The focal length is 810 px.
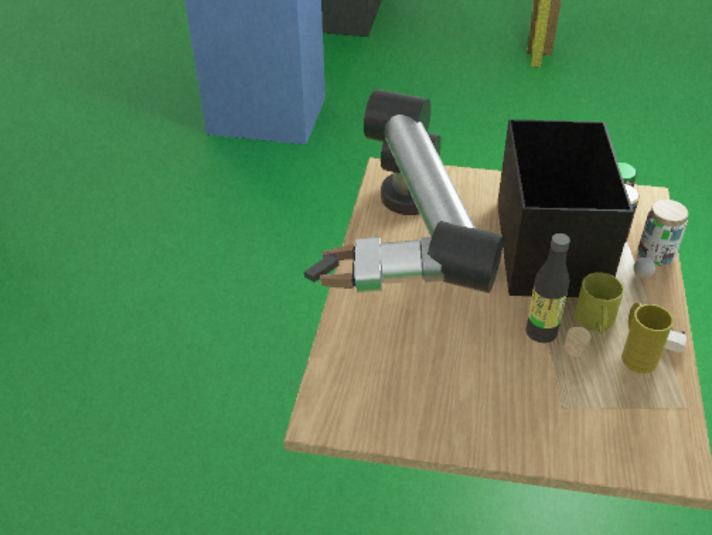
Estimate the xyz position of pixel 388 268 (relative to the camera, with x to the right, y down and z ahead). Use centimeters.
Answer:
(5.3, 0.1, 132.2)

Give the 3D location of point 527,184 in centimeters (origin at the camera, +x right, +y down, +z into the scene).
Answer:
(37.9, -18.3, 178.3)

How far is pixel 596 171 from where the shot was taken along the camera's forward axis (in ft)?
5.606

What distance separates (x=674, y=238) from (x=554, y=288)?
1.198 ft

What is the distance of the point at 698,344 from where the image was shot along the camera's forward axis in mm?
2686

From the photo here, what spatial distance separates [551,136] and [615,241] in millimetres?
310

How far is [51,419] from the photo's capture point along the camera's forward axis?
2.501 metres

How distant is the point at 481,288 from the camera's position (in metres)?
1.312

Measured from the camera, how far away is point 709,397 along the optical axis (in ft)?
8.274

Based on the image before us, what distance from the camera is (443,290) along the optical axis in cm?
162.1

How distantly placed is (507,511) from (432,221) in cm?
118.6

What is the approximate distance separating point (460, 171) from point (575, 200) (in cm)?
28.0

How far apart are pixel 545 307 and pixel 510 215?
9.60 inches

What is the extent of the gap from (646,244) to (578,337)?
0.315 m

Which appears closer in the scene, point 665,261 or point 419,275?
point 419,275

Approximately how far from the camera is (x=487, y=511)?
88.19 inches

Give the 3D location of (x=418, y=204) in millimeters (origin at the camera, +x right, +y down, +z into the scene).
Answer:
(110, -111, 1424)

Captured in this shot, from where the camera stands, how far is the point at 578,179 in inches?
69.50

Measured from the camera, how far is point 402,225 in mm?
1774
